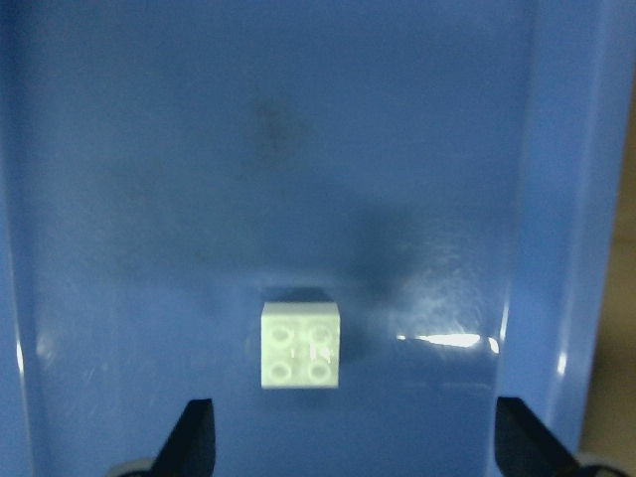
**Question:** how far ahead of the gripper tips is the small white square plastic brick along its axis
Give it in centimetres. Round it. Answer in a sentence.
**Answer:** Measured along the approach axis, the fingertips are short of the small white square plastic brick by 3 cm.

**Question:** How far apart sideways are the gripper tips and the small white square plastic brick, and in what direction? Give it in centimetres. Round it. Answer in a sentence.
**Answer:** The left/right displacement of the small white square plastic brick relative to the tool tip is 2 cm to the left.

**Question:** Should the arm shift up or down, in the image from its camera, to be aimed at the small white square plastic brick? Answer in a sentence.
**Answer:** Per the wrist feed, pointing the jaws at the small white square plastic brick needs a move up.

